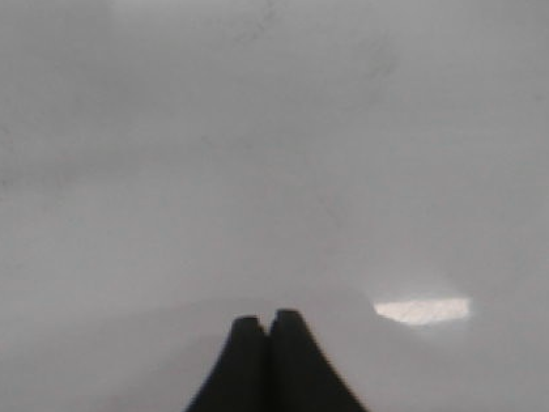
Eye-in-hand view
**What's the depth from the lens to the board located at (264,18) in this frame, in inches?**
Approximately 5.6 in.

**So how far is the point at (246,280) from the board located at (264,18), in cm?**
About 5.8 cm, straight-line.

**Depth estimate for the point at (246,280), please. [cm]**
14.3 cm.

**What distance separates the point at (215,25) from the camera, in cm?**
Roughly 14.2 cm from the viewpoint.

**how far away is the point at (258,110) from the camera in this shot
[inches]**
5.6 in, roughly.

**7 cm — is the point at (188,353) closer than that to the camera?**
No.

